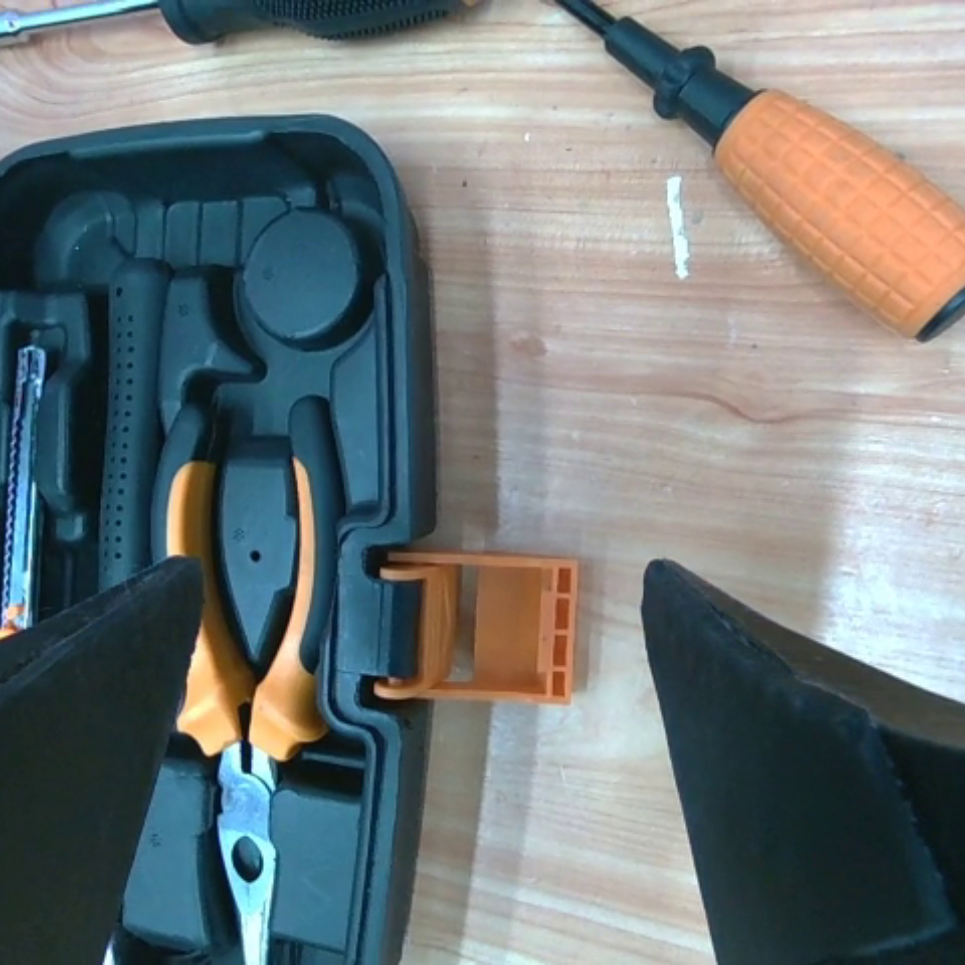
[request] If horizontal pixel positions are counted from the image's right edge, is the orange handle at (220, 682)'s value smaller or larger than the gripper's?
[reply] Larger.
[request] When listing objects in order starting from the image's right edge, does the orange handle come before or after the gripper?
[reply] After.
